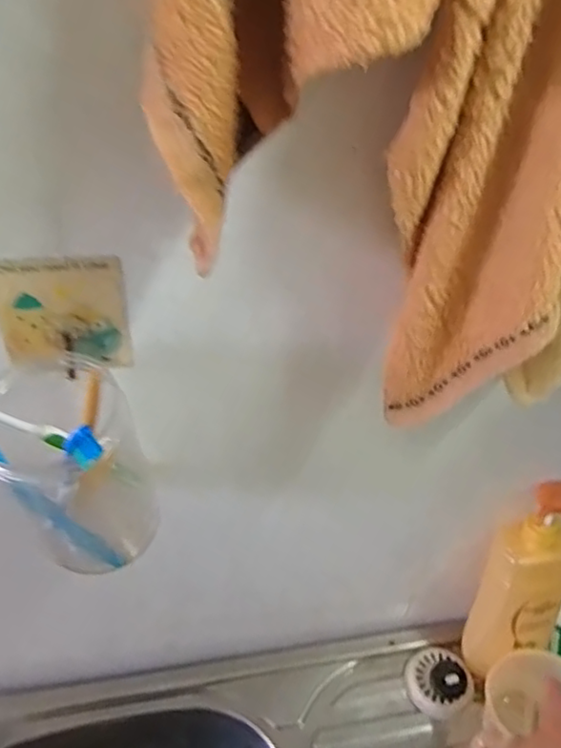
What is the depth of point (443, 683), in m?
0.66
